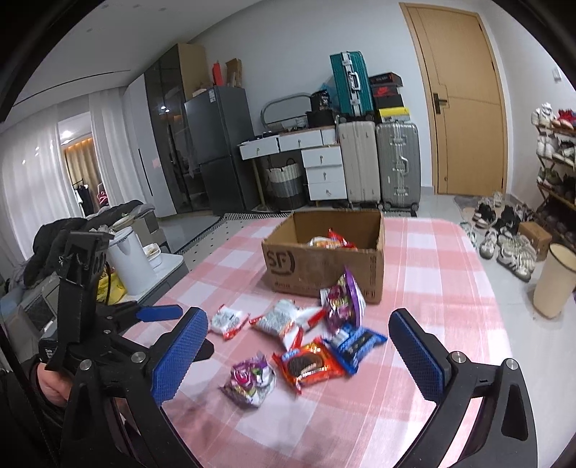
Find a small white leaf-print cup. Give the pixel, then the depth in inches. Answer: not in the image
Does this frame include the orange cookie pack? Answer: yep
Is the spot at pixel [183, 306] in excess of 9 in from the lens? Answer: yep
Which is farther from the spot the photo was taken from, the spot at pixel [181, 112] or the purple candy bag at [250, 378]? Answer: spot at pixel [181, 112]
